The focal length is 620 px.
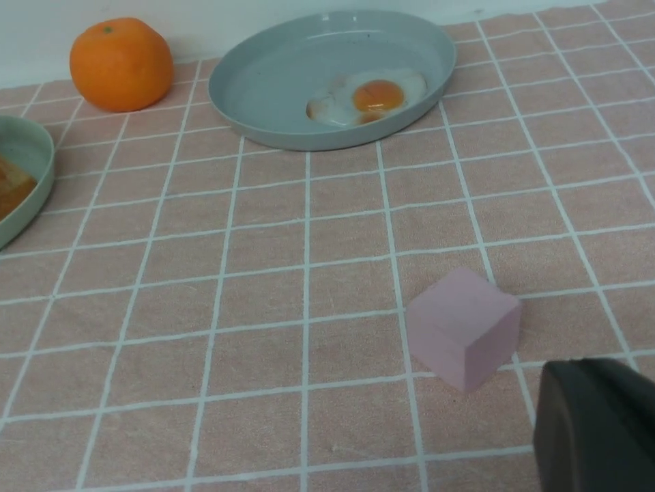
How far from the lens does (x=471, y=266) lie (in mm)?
321

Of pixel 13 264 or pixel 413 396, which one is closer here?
pixel 413 396

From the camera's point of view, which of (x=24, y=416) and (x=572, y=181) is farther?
(x=572, y=181)

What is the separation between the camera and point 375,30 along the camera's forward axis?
0.519m

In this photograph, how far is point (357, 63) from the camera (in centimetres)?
49.5

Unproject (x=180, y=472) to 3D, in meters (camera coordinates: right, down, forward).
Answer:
(-0.062, 0.095, 0.260)

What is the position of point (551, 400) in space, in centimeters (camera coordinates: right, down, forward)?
(3.6, 2.5, 9.8)

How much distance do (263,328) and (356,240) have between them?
76 mm

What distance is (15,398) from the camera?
302 mm

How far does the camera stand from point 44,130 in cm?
45.0

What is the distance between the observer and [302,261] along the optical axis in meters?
0.343

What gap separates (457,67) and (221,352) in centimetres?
29.5

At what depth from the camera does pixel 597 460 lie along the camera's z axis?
8.5 centimetres

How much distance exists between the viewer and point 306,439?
0.262 metres

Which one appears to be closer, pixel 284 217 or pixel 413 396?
pixel 413 396

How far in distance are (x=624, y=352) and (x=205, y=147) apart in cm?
30.2

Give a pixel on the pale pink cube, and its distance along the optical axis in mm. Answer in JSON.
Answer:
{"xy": [462, 326], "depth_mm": 250}

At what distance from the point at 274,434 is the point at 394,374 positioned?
5.9 cm
